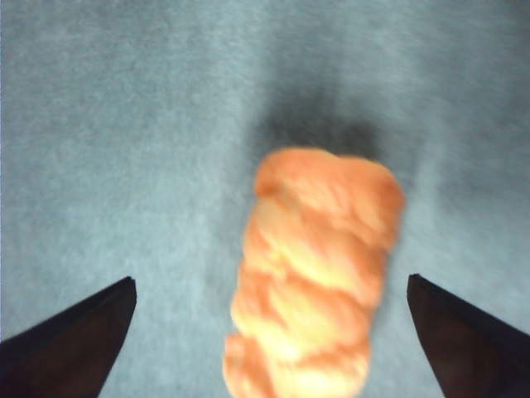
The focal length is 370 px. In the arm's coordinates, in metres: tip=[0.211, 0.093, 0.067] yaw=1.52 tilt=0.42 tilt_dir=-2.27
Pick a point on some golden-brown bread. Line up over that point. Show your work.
Golden-brown bread: pixel (319, 274)
Going straight down, the gripper lands at: (280, 281)
Offset right in the picture ≈ 0.014 m
Offset up in the picture ≈ 0.004 m
Picture right, in the arm's axes = (cos(yaw), sin(yaw)) = (cos(1.52), sin(1.52)) = (0.051, 0.999)
Picture up, in the arm's axes = (-sin(yaw), cos(yaw)) = (-0.999, 0.051)
Move = offset right * picture right + offset up * picture up = 0.014 * (0.051, 0.999) + 0.004 * (-0.999, 0.051) = (-0.003, 0.014) m
Goal = tip + move = (0.211, 0.093) + (-0.003, 0.014) = (0.208, 0.107) m
Length of the move = sqrt((-0.003)^2 + 0.014^2) = 0.014 m
Lined up to begin with (within 0.02 m)? 0.014 < 0.02, so yes
